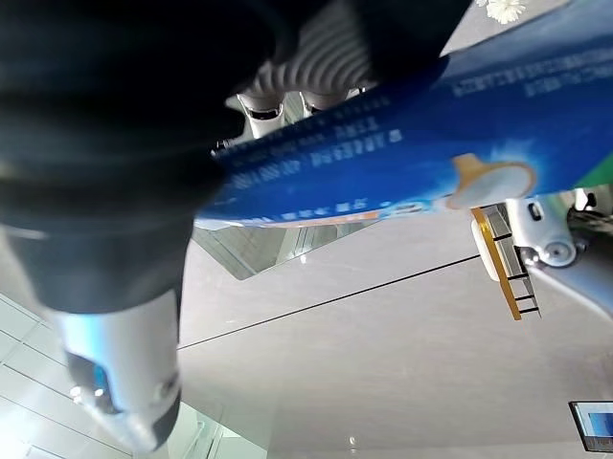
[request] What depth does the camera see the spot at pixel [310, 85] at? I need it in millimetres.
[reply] 99 mm.
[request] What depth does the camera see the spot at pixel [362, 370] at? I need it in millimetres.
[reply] 1103 mm.
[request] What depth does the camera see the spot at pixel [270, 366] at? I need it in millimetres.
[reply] 1225 mm.
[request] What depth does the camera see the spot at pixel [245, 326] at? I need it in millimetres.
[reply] 1154 mm.
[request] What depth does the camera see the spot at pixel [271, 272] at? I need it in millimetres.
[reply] 899 mm.
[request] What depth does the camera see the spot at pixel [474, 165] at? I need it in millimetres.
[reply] 81 mm.
